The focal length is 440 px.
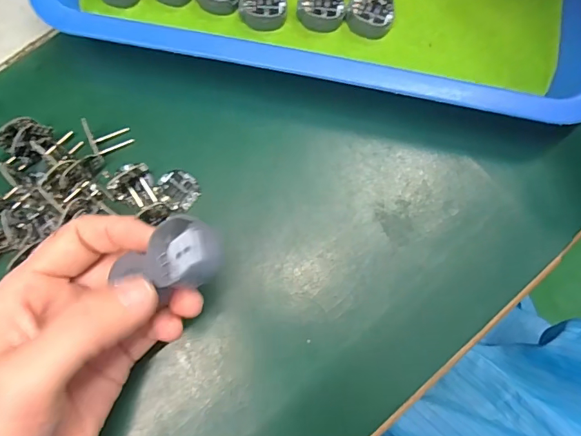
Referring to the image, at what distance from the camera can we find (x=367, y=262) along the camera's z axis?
9.78 inches

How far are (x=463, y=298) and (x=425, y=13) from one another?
17.7 cm

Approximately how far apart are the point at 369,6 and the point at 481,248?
15.8cm

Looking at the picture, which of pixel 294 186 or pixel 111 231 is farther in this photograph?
pixel 294 186

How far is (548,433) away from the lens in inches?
8.94

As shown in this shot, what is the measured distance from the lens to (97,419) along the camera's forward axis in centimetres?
18.4

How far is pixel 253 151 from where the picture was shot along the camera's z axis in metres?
0.257

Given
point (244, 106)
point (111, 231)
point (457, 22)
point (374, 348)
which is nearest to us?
point (111, 231)

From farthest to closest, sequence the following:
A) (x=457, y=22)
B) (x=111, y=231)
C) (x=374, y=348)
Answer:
(x=457, y=22) > (x=374, y=348) > (x=111, y=231)

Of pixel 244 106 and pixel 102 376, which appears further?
pixel 244 106

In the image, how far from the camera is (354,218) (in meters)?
0.254

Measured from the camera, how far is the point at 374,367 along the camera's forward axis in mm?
235

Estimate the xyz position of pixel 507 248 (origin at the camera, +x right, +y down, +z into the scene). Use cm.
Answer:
(12.1, 1.8, 25.6)

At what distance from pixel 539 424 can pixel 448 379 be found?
0.176 ft

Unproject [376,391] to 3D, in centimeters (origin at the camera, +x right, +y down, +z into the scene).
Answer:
(4.5, 9.1, 23.3)

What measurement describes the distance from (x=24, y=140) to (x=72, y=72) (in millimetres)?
58

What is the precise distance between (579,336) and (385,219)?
0.385 feet

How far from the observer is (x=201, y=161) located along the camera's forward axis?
255 mm

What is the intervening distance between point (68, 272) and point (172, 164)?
9.5 cm

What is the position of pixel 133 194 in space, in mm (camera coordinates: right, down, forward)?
(-89, -13, 244)

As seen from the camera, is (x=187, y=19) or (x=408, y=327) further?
(x=187, y=19)

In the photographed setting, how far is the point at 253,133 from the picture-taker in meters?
0.259

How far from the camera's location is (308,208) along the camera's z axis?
0.253 m
